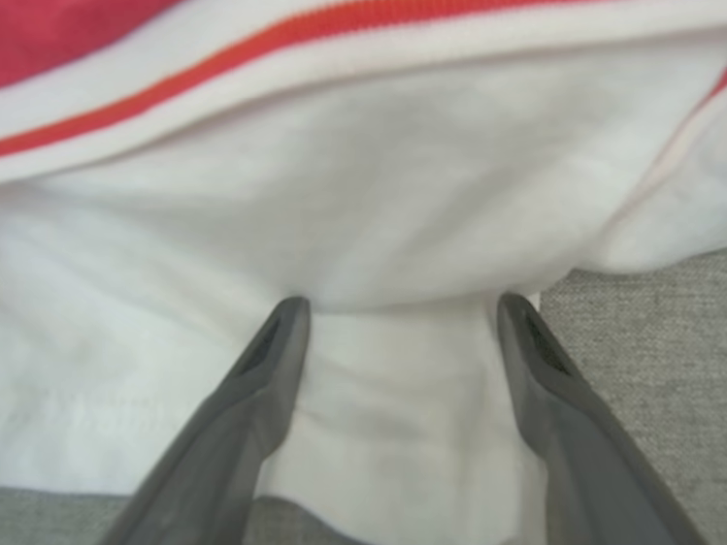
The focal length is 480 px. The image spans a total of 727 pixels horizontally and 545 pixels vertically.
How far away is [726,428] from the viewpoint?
0.082 meters

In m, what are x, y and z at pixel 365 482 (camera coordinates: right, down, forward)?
(0.000, 0.040, 0.089)

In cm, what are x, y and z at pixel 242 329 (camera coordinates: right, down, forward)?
(-2.5, 1.2, 10.3)

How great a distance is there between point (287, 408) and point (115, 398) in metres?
0.037

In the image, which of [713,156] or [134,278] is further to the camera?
[134,278]

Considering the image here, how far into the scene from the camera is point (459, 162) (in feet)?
0.241

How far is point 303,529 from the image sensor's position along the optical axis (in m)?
0.088

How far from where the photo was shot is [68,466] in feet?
0.325

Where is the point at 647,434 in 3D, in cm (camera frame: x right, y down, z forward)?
(5.5, 3.1, 8.4)

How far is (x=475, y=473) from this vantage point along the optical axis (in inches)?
3.40

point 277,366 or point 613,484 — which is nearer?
point 613,484

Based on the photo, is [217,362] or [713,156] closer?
[713,156]

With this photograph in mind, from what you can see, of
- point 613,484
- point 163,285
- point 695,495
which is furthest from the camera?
point 163,285

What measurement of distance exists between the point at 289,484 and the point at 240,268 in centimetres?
4.4

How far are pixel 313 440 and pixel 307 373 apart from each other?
0.045ft

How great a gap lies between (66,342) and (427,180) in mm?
81

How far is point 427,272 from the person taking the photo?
0.286ft

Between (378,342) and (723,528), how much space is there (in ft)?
0.245

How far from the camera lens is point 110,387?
101 millimetres

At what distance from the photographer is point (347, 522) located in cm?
8.7

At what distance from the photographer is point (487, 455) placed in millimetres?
88

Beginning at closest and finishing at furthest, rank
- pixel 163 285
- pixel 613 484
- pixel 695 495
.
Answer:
pixel 613 484 → pixel 695 495 → pixel 163 285

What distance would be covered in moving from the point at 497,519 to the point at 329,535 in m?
0.032
